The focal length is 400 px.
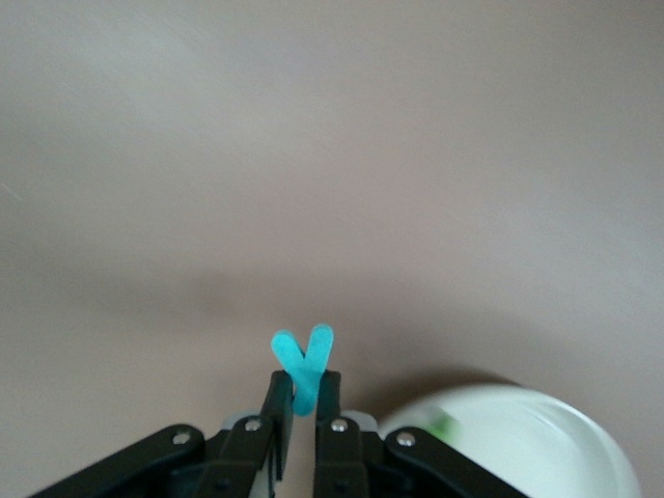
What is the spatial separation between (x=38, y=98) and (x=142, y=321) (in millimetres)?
134

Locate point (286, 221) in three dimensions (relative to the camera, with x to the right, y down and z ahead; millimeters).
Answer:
(-28, -17, 236)

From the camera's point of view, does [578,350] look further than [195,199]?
Yes

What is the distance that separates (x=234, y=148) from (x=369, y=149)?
7.7 centimetres

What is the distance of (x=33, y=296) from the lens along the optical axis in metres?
0.229

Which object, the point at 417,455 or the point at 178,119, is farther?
the point at 178,119

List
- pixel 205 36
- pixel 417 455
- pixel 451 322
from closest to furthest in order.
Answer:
pixel 417 455, pixel 205 36, pixel 451 322

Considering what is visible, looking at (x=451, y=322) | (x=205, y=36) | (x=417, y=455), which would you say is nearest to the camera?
(x=417, y=455)

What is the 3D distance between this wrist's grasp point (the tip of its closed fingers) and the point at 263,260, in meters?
0.097

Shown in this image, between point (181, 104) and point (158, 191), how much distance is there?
0.165 feet

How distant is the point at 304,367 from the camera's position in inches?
5.78

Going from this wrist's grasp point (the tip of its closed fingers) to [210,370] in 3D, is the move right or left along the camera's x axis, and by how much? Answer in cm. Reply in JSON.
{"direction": "left", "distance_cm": 6.5}

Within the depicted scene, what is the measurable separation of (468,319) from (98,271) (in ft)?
0.737

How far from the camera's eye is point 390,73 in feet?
0.752

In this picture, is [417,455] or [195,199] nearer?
[417,455]

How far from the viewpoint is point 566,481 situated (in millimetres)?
267

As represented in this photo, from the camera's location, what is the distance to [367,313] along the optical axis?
247 millimetres

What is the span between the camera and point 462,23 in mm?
229

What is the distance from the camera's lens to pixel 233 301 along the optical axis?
0.240 m

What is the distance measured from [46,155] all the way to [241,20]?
0.131 meters

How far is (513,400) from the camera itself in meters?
0.251

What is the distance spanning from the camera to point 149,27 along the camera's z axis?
215mm

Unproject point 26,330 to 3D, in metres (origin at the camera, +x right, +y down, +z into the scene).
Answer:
(-0.179, 0.046, 0.231)

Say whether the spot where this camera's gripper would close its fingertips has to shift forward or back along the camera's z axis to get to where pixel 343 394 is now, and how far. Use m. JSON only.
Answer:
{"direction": "forward", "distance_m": 0.089}

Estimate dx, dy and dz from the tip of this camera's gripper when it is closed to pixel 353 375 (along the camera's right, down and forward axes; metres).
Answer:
(0.022, 0.018, 0.088)

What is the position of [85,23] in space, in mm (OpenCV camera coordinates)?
(-133, -121, 212)

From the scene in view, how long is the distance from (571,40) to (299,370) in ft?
0.802
